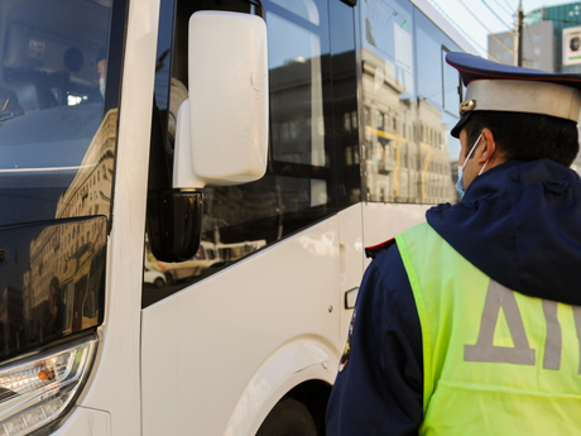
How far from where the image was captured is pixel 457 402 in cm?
119

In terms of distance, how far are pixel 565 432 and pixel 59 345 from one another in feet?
3.76

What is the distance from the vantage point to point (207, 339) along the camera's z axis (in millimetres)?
1937

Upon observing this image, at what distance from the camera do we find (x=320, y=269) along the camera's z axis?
2.66m

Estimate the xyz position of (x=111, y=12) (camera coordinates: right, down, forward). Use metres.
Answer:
(-0.50, -0.57, 1.72)

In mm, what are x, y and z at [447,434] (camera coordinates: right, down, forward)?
(318, 437, 1210)

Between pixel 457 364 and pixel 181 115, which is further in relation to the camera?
pixel 181 115

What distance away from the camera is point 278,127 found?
2521 millimetres

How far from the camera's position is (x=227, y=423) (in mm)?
1991

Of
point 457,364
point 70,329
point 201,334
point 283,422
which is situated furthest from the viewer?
point 283,422

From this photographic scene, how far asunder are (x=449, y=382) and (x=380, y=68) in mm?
2671

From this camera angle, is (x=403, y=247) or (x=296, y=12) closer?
(x=403, y=247)

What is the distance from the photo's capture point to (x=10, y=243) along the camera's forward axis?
1.44 meters

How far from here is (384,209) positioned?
3.47 metres

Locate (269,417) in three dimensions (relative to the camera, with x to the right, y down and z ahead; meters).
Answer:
(-0.08, 0.76, 2.28)

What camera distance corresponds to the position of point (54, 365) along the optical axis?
1.45m

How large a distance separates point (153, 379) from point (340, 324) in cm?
128

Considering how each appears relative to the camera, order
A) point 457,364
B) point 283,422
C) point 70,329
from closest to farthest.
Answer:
point 457,364
point 70,329
point 283,422

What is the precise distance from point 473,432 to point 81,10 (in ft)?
4.87

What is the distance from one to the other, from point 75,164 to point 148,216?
0.24m

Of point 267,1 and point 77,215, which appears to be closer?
point 77,215

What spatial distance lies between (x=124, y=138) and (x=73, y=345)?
0.57 m

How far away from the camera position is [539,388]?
1.17 m
